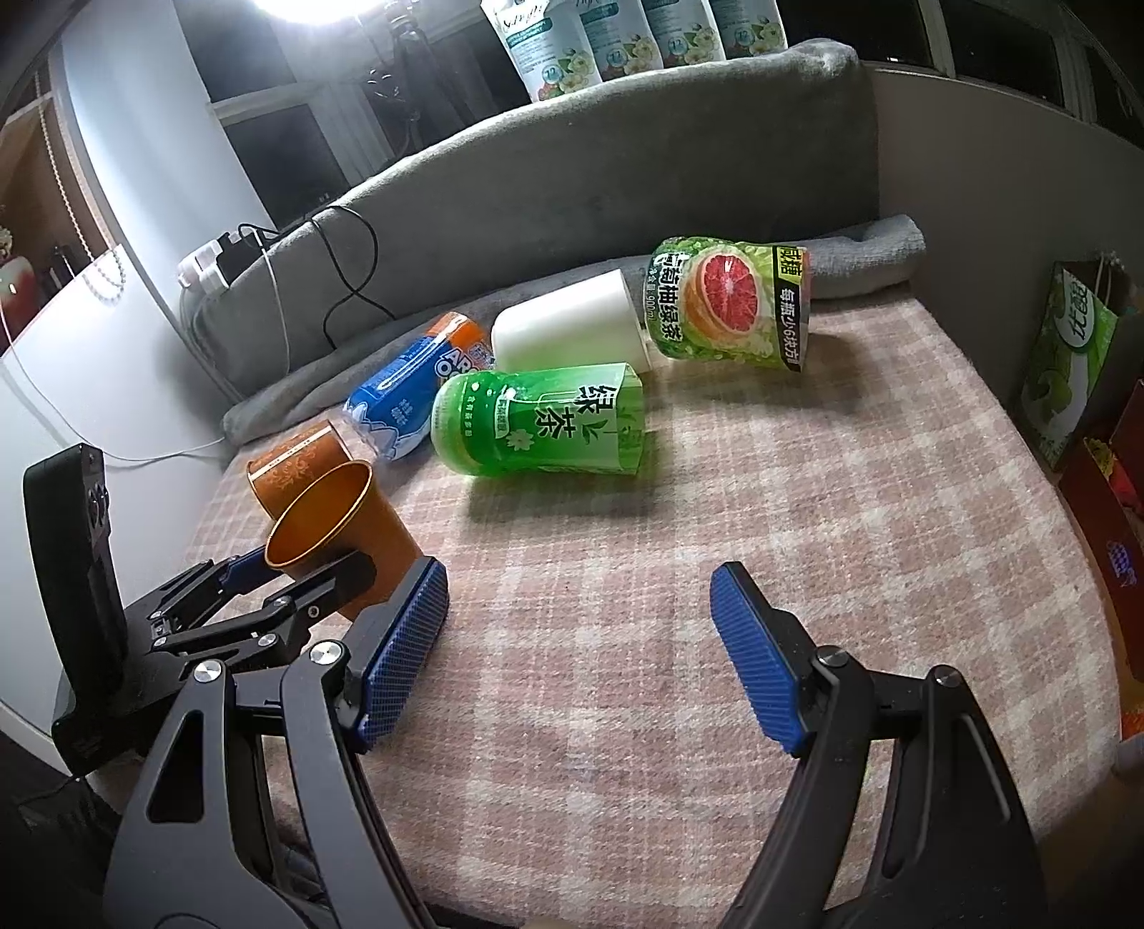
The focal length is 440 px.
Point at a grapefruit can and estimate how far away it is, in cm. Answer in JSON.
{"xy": [716, 298], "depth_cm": 22.8}
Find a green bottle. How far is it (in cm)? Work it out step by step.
Location: (562, 417)
Opposite edges: (537, 371), (538, 470)
Span in pixels = sqrt((538 - 537)^2 + (470 - 371)^2) = 99 px
True span ≈ 5.4 cm
Distance = focal length * true span / span in pixels = 440 * 5.4 / 99 = 24.0 cm
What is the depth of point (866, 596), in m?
0.15
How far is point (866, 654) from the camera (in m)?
0.14
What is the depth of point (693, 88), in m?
0.24
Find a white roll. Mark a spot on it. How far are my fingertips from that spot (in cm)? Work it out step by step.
Where the fingertips would meet: pixel (578, 572), depth ≈ 12.9 cm
White roll: pixel (581, 324), depth ≈ 26.3 cm
Ahead = object depth - fingertip depth = 26.3 - 12.9 = 13.4 cm
Right of the fingertips ≈ 0.3 cm
Down from the fingertips ≈ -11.5 cm
Total distance = sqrt(ahead^2 + right^2 + down^2) = sqrt(13.4^2 + 0.3^2 + (-11.5)^2) = 17.7 cm
